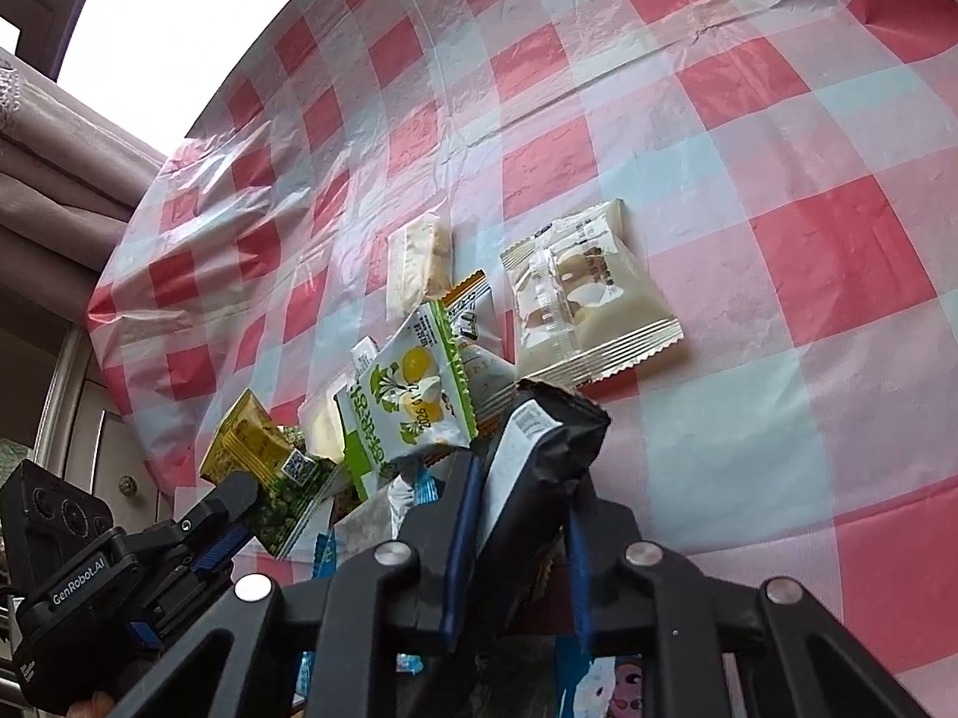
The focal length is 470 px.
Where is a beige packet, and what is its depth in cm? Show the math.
Position in the image: (591, 314)
Edges: (515, 330), (642, 270)
Size in the image = √((642 - 515)² + (330 - 270)²) = 140 px
Real size ≈ 5.4 cm
Depth = focal length · real size / size in the image = 470 · 5.4 / 140 = 18.1 cm
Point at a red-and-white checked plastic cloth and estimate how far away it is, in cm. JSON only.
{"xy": [848, 102], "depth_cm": 14.4}
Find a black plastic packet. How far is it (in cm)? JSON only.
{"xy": [549, 437], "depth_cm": 9.3}
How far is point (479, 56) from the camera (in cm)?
30.7
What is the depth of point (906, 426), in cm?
10.1
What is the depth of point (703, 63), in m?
0.20
